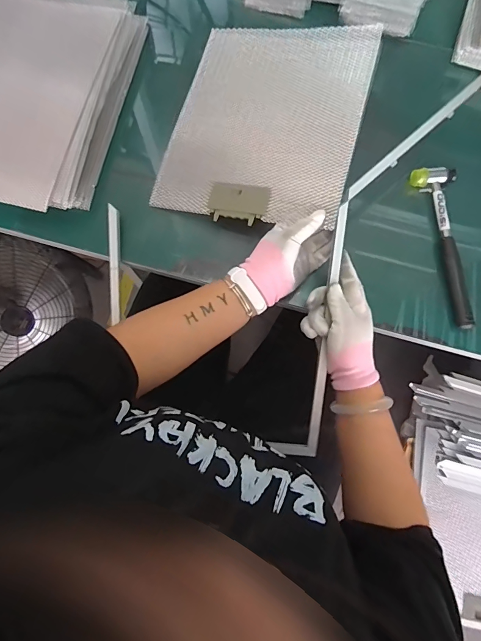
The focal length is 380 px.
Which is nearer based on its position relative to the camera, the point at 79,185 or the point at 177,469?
the point at 177,469

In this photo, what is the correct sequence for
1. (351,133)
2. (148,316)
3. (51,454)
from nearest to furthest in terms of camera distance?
(51,454) < (148,316) < (351,133)

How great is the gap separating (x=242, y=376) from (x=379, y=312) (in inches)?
23.53

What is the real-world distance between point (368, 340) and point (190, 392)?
398 mm

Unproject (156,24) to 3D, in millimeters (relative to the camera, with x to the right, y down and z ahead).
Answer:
(-224, -789, 1004)

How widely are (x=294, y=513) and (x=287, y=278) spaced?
27.1 cm

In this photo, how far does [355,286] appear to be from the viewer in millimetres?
478

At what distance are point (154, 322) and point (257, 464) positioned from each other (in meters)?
0.201

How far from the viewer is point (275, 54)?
1.868 ft

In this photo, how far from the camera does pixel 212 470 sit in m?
0.329

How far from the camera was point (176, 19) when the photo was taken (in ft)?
3.128

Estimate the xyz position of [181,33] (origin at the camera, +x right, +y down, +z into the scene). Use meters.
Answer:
(-0.157, -0.762, 1.000)

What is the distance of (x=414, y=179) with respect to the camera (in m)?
0.561

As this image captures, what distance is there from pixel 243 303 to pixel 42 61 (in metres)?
0.509

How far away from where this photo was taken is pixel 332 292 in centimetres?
47.8

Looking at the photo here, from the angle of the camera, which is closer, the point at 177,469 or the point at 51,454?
the point at 51,454

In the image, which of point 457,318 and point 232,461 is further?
point 457,318

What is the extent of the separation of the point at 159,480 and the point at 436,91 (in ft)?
2.524

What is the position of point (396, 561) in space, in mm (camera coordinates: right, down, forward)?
(136, 211, 329)

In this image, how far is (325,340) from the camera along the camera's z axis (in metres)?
0.483

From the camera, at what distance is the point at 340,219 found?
19.04 inches

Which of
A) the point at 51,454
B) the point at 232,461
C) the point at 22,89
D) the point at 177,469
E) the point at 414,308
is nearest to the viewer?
the point at 51,454

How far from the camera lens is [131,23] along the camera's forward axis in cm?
58.0
